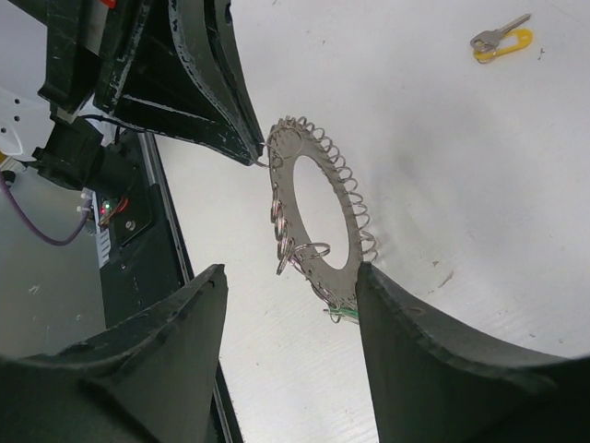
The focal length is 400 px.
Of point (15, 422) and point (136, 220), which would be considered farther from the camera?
point (136, 220)

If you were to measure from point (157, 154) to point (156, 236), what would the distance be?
0.134 metres

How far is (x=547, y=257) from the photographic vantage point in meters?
0.291

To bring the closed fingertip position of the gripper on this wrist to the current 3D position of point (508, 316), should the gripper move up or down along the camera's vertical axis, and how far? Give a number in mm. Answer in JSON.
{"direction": "down", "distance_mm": 51}

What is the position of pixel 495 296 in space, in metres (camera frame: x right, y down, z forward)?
(0.152, 0.057, 0.299)

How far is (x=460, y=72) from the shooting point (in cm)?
37.6

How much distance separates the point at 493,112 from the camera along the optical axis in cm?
34.7

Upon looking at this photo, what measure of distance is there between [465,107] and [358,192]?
123 millimetres

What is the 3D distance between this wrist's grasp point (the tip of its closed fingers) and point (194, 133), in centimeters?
9.9

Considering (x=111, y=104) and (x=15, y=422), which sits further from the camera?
(x=111, y=104)

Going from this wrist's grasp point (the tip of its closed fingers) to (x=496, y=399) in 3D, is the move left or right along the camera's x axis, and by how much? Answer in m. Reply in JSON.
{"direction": "right", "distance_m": 0.025}

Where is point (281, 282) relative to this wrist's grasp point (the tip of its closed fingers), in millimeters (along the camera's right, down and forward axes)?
(-12, 42, 249)

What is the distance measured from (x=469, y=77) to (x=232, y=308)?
325mm

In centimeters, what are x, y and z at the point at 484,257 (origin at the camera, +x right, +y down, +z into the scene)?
(14.9, 2.8, 31.2)

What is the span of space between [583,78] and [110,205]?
575 mm

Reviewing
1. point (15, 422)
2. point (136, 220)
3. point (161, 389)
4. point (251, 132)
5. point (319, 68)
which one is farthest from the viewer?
point (136, 220)

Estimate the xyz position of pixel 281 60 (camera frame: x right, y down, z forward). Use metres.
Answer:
(-0.017, -0.206, 0.511)

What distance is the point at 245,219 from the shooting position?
449 mm

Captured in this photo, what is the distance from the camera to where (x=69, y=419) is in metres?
0.051

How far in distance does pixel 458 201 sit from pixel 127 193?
0.445 meters

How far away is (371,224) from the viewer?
0.370m

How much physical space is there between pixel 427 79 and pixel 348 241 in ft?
0.585

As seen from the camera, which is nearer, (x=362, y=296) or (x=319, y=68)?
(x=362, y=296)

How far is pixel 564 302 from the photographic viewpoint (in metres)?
0.276

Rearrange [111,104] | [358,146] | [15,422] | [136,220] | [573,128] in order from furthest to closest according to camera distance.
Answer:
[136,220] > [358,146] > [573,128] > [111,104] > [15,422]

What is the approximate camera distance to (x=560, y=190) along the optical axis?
0.987 ft

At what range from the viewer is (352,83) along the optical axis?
43.8 centimetres
